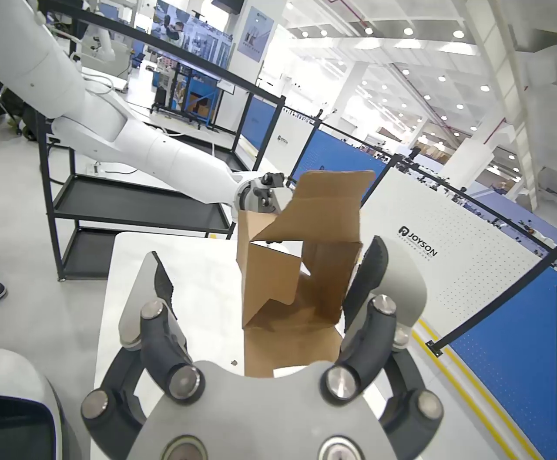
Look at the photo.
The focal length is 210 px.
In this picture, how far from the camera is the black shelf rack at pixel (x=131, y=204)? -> The black shelf rack at pixel (x=131, y=204) sits about 941 millimetres away.
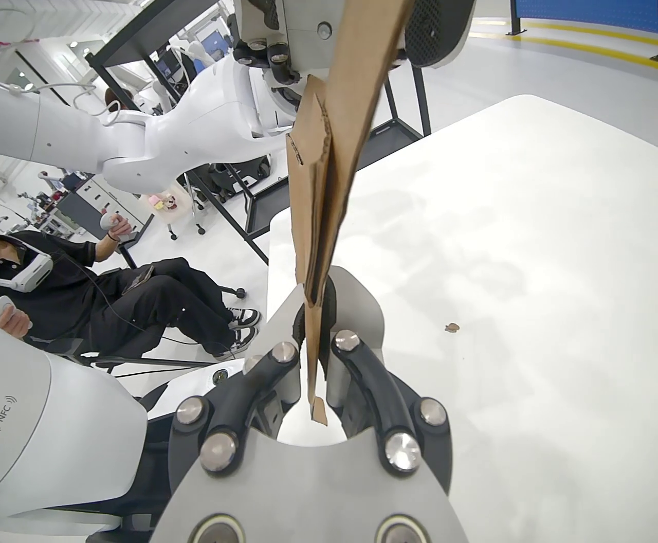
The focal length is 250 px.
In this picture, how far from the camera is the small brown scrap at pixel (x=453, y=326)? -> The small brown scrap at pixel (x=453, y=326) sits about 271 millimetres away.
